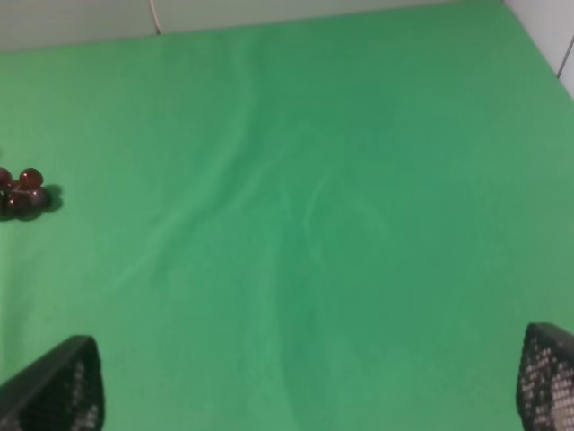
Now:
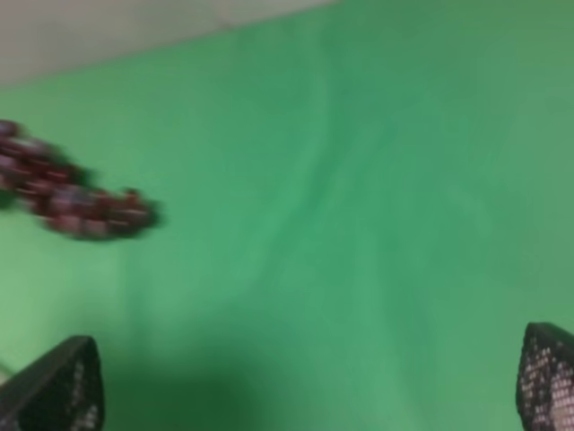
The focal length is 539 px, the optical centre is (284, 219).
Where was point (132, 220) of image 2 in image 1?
[26, 201]
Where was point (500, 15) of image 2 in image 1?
[409, 58]
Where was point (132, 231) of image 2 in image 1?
[26, 212]
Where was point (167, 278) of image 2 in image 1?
[56, 262]
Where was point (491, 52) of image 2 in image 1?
[398, 88]
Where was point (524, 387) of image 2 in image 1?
on the gripper
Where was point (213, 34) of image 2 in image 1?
[138, 37]
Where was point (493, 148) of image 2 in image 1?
[392, 169]
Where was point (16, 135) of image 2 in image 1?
out of view
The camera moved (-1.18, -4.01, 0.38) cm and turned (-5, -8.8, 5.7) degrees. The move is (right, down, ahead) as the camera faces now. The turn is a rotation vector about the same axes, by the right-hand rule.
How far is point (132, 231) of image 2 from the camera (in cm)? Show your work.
In image 1: (26, 212)
Lens distortion: small
Corrected for the turn = (26, 212) rotated by (5, 8.8, -5.7) degrees = (119, 187)
Shift in y = 187 − 231 = -44 px
Pixels from centre = 187 − 219 = -32 px
Depth = (focal length × move down − pixels from centre × move ahead) / shift = (539 × (-4.01) − (-32) × 0.38) / (-44) = (-2161.39 − (-12.16)) / (-44) = -2149.23 / (-44) = 48.8 cm
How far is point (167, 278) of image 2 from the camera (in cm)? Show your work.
In image 1: (56, 262)
Lens distortion: small
Corrected for the turn = (56, 262) rotated by (5, 8.8, -5.7) degrees = (152, 231)
Shift in y = 231 − 278 = -47 px
Pixels from centre = 231 − 219 = 12 px
Depth = (focal length × move down − pixels from centre × move ahead) / shift = (539 × (-4.01) − 12 × 0.38) / (-47) = (-2161.39 − 4.56) / (-47) = -2165.95 / (-47) = 46.1 cm
